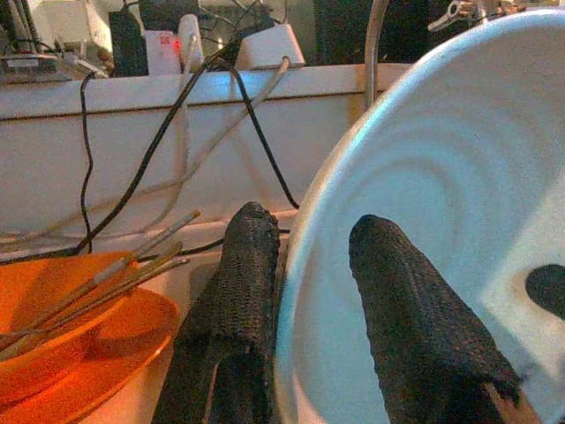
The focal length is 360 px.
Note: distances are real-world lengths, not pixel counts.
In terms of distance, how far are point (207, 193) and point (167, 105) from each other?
12.1 cm

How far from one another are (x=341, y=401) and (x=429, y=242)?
7.1 centimetres

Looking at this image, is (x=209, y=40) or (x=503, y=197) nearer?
(x=503, y=197)

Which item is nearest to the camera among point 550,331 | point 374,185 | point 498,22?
point 498,22

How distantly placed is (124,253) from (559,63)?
1.131 feet

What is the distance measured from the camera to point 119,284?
0.284 meters

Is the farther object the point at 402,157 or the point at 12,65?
the point at 12,65

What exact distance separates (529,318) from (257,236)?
14.2 cm

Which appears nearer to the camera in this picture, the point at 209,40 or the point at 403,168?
the point at 403,168

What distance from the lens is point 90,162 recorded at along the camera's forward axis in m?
0.426

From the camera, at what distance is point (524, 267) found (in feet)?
0.513

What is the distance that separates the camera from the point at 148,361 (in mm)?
269

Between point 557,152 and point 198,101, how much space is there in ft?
1.265

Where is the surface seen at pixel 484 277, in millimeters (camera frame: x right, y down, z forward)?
(90, 29, 158)

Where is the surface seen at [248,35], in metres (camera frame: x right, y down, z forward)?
(-0.043, -0.218, 0.435)

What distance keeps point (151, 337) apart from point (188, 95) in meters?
0.280

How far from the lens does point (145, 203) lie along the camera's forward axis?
0.460 meters

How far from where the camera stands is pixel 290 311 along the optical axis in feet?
0.233

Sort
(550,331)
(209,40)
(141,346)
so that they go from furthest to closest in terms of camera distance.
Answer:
(209,40) > (141,346) > (550,331)

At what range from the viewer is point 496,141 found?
13.5cm

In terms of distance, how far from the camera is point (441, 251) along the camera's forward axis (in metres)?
0.151

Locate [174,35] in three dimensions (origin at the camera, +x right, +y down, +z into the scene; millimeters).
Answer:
(-141, -231, 459)

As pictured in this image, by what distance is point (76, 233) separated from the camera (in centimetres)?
44.4
